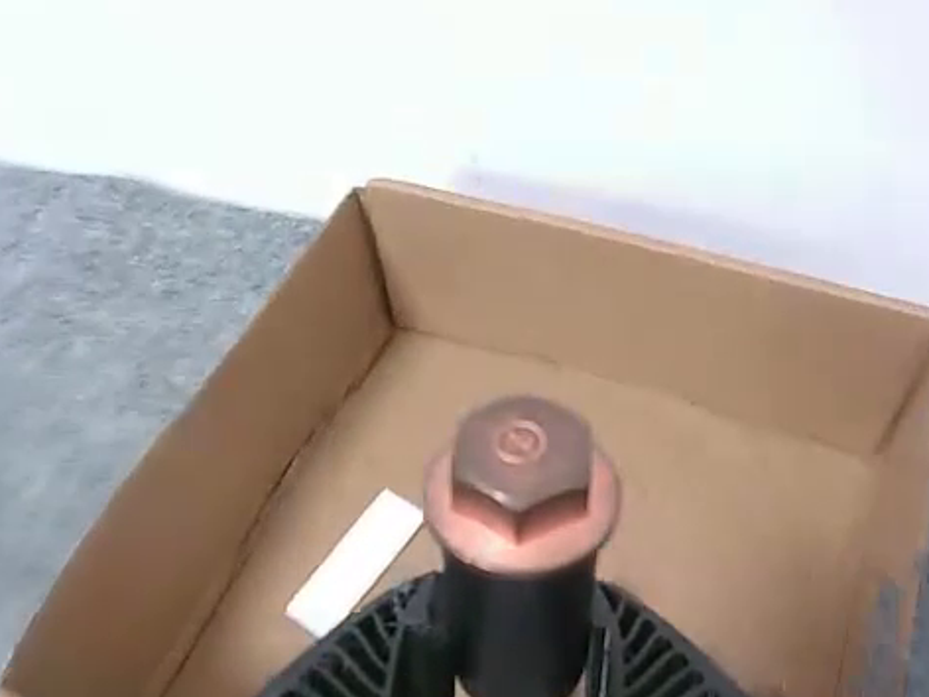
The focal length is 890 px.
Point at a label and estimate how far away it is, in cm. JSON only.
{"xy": [357, 558], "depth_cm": 28.2}
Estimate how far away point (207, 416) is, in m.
0.252
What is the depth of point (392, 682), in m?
0.106
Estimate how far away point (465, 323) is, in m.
0.326
